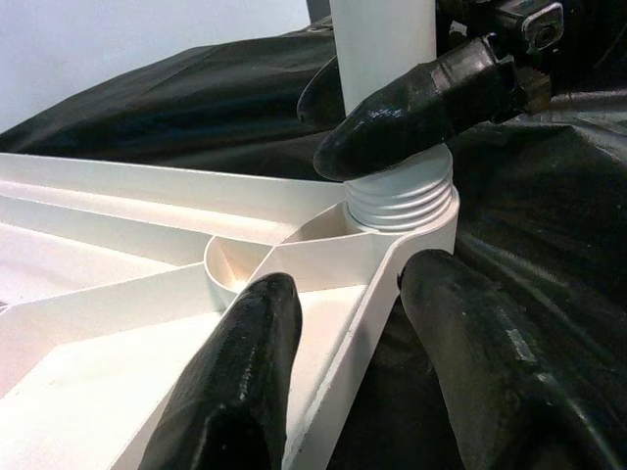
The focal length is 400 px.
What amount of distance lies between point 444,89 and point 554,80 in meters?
0.041

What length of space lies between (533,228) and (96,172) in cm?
27.7

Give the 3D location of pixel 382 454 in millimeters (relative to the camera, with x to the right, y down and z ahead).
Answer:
(21, 70, 126)

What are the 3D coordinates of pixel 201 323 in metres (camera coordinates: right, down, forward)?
(-0.052, 0.040, 0.181)

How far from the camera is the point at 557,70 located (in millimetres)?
130

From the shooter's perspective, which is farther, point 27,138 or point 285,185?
point 27,138

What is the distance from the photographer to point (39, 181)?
318 millimetres

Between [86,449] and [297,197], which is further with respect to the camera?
[297,197]

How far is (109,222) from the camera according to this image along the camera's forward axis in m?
0.229

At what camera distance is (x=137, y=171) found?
262 millimetres

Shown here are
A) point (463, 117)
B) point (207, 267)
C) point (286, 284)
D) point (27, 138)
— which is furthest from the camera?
point (27, 138)

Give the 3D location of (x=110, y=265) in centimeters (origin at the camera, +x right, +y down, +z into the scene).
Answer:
(-11.5, 1.8, 22.3)

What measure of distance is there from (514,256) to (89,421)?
0.188 m

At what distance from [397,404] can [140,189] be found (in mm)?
218

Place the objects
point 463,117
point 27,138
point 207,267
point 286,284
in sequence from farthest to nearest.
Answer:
point 27,138
point 207,267
point 463,117
point 286,284

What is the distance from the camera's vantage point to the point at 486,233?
0.191 m

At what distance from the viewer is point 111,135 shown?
368 millimetres

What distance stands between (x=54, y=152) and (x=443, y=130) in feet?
1.250

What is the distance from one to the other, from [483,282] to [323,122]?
0.145m

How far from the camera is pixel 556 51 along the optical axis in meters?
0.126

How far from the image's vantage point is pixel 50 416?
0.160 meters

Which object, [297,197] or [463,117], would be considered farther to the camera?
[297,197]

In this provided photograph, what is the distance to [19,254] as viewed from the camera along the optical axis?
249mm
